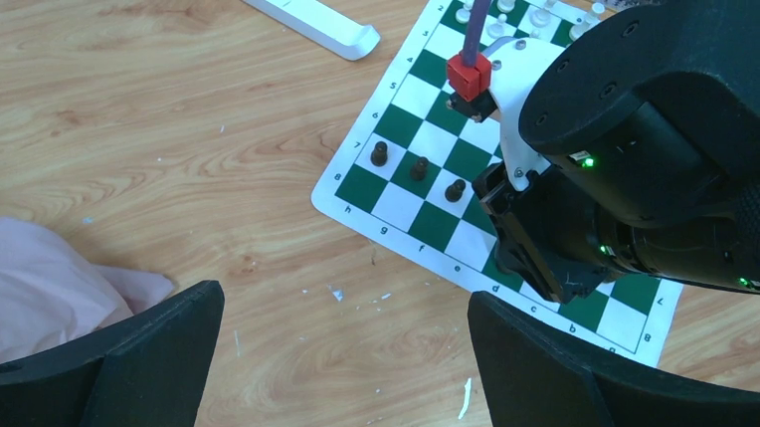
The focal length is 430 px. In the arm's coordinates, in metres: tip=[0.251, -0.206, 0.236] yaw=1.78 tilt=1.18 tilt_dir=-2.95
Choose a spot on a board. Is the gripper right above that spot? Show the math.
Board: at (389, 206)
Spot straight below the gripper: (334, 345)
Error right in the picture ≈ 0.048 m
Error up in the picture ≈ 0.125 m
Picture right, in the arm's axes = (cos(yaw), sin(yaw)) = (cos(1.78), sin(1.78)) = (-0.208, 0.978)
Picture up, in the arm's axes = (-sin(yaw), cos(yaw)) = (-0.978, -0.208)
Move = error right × picture right + error up × picture up = 0.048 × (-0.208, 0.978) + 0.125 × (-0.978, -0.208) = (-0.132, 0.021) m
New position = tip + move = (0.251, -0.206) + (-0.132, 0.021) = (0.119, -0.185) m
Distance to move = √((-0.132)² + 0.021²) = 0.134 m
Lined up (within 0.02 m)? 0.134 ≥ 0.02, so no
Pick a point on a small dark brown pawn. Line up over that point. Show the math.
Small dark brown pawn: at (454, 193)
Spot straight below the gripper: (334, 345)
Error right in the picture ≈ 0.104 m
Error up in the picture ≈ 0.133 m
Picture right, in the arm's axes = (cos(yaw), sin(yaw)) = (cos(1.78), sin(1.78)) = (-0.208, 0.978)
Picture up, in the arm's axes = (-sin(yaw), cos(yaw)) = (-0.978, -0.208)
Move = error right × picture right + error up × picture up = 0.104 × (-0.208, 0.978) + 0.133 × (-0.978, -0.208) = (-0.152, 0.074) m
New position = tip + move = (0.251, -0.206) + (-0.152, 0.074) = (0.099, -0.132) m
Distance to move = √((-0.152)² + 0.074²) = 0.169 m
Lined up already (within 0.02 m)? 0.169 ≥ 0.02, so no
